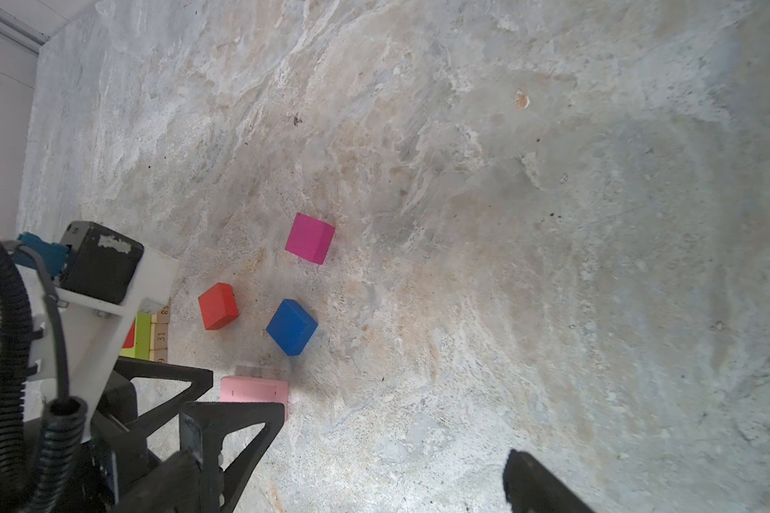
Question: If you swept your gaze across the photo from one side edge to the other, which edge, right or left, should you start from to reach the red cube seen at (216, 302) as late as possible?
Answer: right

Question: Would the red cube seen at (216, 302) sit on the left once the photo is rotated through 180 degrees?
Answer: no

